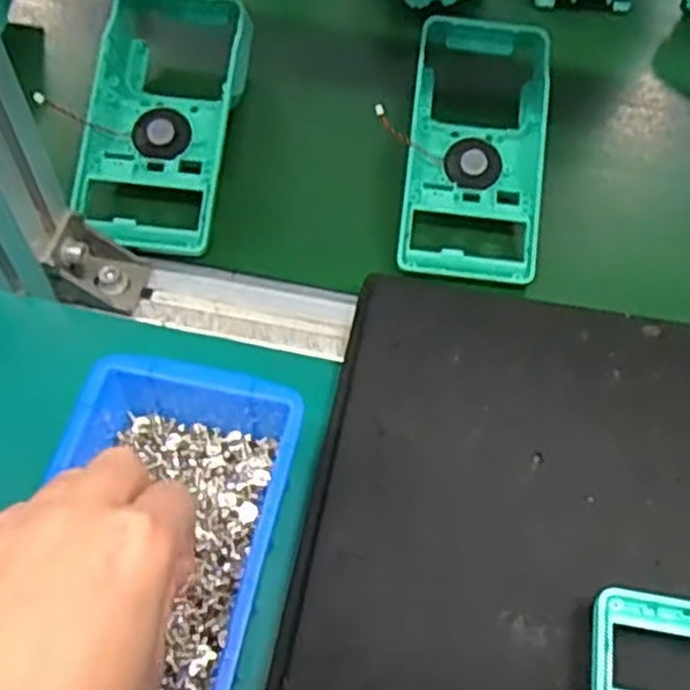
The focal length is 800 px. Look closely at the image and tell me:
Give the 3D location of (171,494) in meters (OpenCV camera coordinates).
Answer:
(-0.065, 0.056, 0.300)

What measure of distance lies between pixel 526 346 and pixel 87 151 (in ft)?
0.910

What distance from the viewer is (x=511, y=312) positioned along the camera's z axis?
414mm

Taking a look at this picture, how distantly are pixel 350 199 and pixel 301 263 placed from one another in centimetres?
6.0

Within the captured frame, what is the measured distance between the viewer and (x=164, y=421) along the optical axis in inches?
15.50

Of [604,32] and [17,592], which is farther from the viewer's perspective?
[604,32]

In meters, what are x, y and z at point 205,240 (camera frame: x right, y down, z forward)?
(-0.080, -0.060, 0.467)

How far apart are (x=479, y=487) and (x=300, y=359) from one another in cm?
12.3

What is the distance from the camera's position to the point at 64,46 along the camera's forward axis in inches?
22.84

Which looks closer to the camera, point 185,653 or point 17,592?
point 17,592

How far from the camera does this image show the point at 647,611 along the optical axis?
32.3 cm

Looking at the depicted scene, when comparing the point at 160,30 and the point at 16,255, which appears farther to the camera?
the point at 160,30

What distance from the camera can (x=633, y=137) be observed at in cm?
57.3

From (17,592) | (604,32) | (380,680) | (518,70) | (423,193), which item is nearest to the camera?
(17,592)

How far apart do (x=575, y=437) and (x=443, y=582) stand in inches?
3.80

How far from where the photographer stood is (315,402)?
41.4 centimetres

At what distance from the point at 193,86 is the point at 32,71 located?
11.1 centimetres

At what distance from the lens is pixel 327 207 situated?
0.501m

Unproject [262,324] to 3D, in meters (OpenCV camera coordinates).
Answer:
(-0.046, -0.011, 0.445)

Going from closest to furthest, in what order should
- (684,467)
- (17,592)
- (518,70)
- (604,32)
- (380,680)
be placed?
(17,592)
(380,680)
(684,467)
(518,70)
(604,32)

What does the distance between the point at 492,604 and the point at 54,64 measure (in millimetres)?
465

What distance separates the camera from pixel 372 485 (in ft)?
1.189

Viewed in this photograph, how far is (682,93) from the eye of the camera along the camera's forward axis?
577 mm
